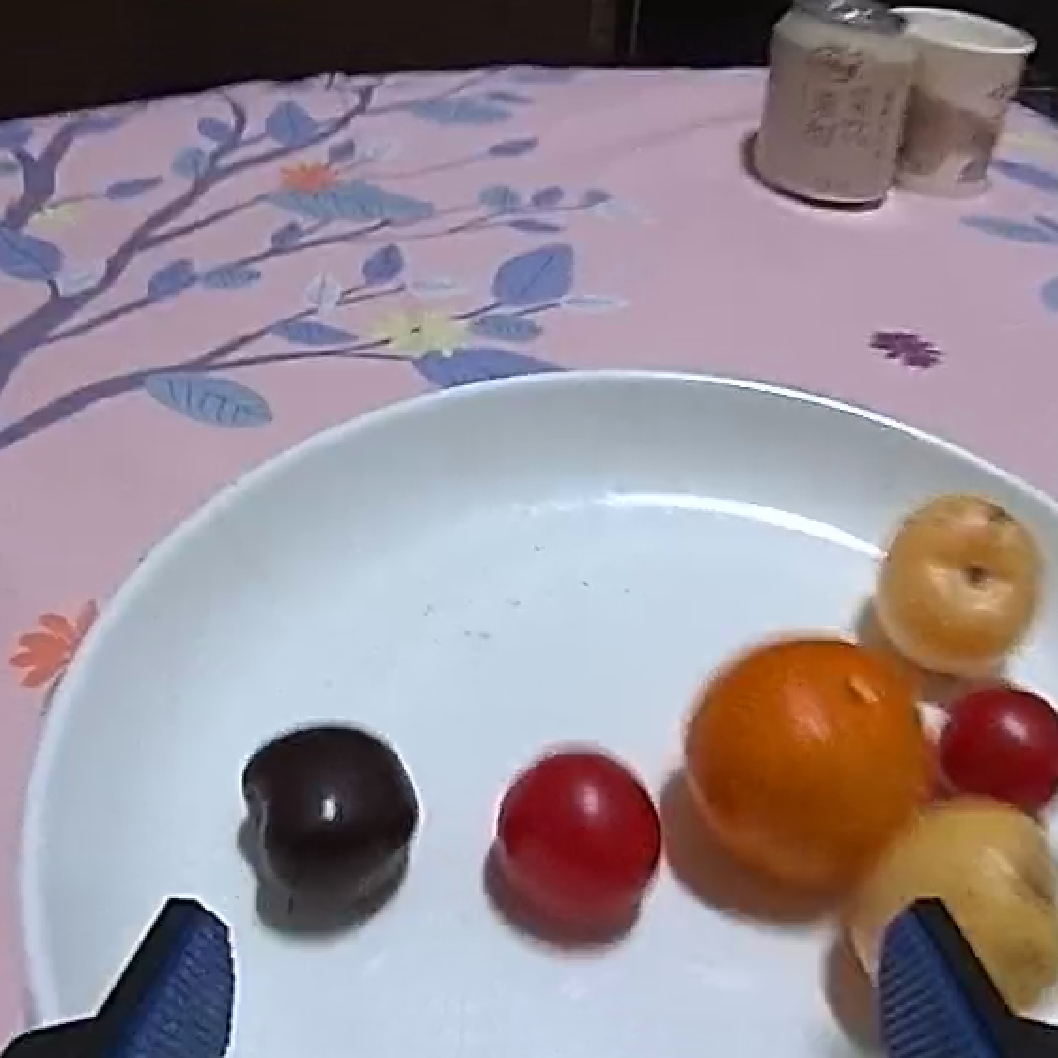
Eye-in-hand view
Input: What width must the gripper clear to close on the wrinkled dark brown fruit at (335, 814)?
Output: 3.0 cm
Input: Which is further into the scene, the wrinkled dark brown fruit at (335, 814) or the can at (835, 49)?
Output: the can
